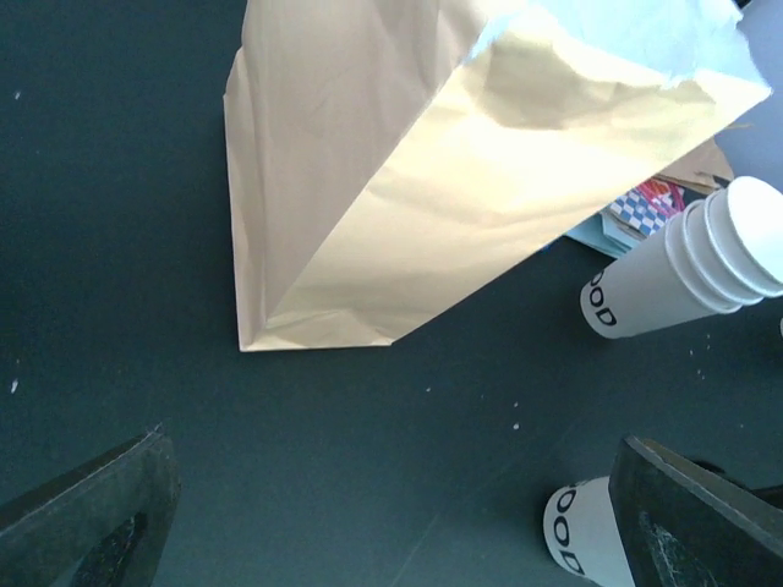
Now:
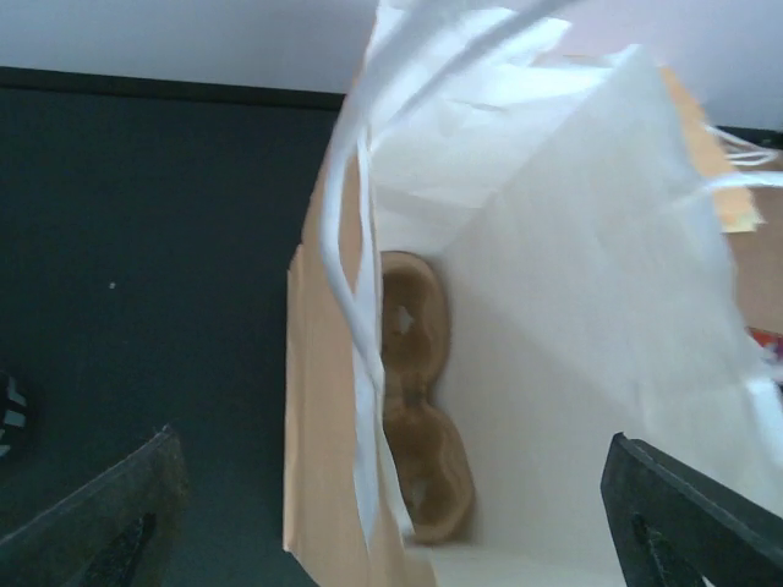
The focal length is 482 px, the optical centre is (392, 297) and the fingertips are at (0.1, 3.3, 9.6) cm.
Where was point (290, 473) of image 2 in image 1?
[241, 278]
